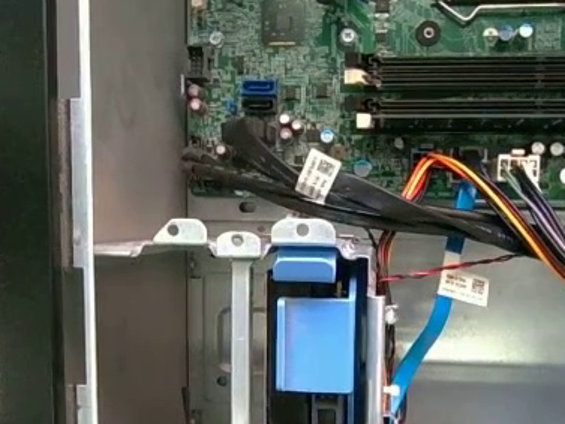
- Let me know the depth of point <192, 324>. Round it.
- 32 centimeters.
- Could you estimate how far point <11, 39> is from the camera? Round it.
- Roughly 16 centimeters from the viewpoint.
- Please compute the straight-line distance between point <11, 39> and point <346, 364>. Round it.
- About 12 centimeters.
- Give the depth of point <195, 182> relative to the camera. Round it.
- That's 30 centimeters.
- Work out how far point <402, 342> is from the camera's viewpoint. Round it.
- 31 centimeters or so.
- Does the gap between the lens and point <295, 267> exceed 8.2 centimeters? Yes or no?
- yes
